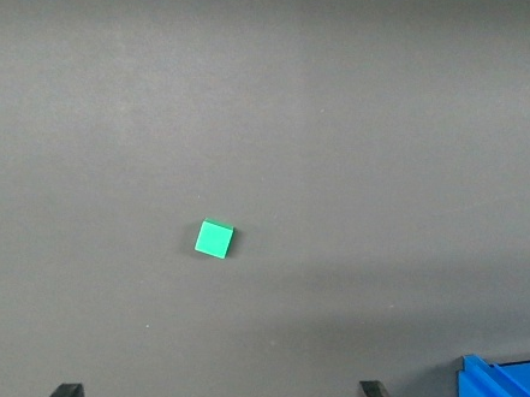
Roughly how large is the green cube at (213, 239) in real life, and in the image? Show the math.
Actual size: about 3.9 cm
Endpoints: (209, 253), (219, 223)
Size in the image = sqrt((219 - 209)^2 + (253 - 223)^2) = 32 px
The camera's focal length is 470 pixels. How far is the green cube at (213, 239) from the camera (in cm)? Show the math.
Depth = focal length * actual size / size in the image = 470 * 3.9 / 32 = 57.3 cm
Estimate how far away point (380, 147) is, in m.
0.558
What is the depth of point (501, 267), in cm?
58.2
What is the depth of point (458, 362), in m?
0.600
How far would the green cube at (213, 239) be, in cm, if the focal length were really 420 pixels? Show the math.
Depth = focal length * actual size / size in the image = 420 * 3.9 / 32 = 51.2 cm
